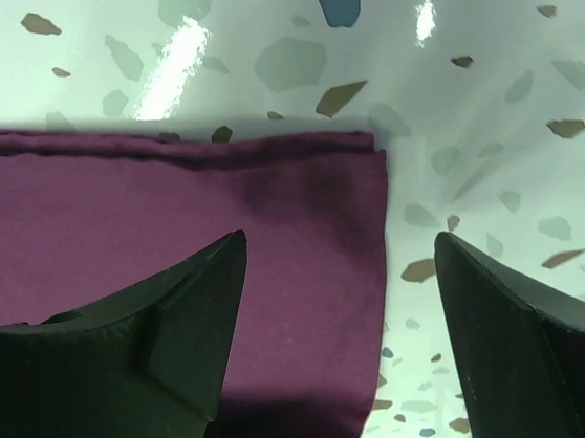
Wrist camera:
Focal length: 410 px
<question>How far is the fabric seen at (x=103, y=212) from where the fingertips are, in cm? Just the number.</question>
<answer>9.3</answer>
